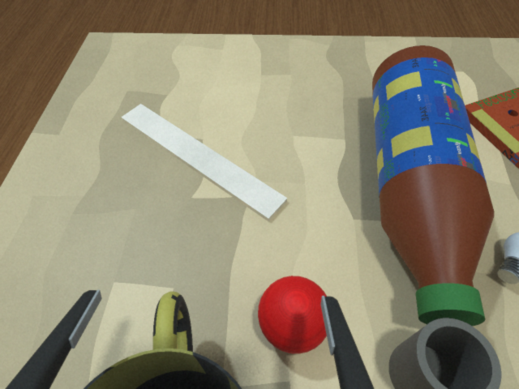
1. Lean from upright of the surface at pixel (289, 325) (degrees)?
55
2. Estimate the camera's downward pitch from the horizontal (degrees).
55
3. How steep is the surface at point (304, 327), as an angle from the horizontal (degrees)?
37
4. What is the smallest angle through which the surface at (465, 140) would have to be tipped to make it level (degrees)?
25
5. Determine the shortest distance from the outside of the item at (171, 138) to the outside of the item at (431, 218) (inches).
2.4
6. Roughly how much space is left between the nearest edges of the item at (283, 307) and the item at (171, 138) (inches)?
2.1
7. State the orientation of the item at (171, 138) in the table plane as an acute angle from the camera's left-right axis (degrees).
39
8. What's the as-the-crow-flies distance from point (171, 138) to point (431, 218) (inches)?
7.9
